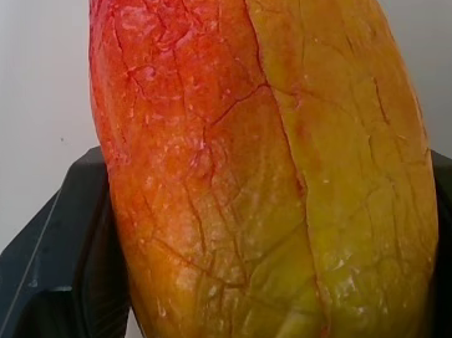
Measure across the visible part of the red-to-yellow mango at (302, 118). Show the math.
True size ≈ 4.4 cm
Opposite edges: (106, 159), (415, 95)
Size in the image = √((415 − 106)² + (159 − 95)²) = 316 px
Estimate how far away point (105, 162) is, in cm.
7.0
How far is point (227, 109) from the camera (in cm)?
6.0
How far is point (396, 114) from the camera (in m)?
0.065
